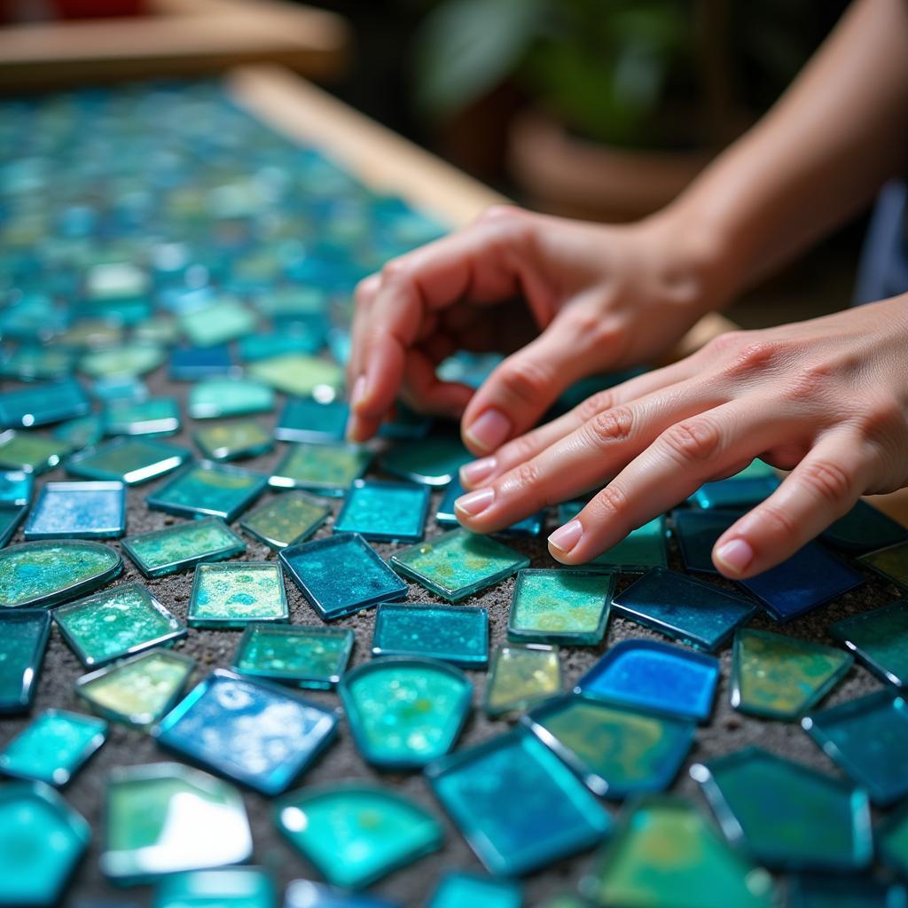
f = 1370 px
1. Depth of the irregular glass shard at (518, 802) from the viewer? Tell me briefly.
Estimated at 308mm.
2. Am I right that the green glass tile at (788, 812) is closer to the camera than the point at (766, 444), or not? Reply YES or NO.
YES
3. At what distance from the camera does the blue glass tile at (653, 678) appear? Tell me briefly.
Approximately 344mm.
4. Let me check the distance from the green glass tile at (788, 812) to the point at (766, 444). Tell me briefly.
That's roughly 116mm.
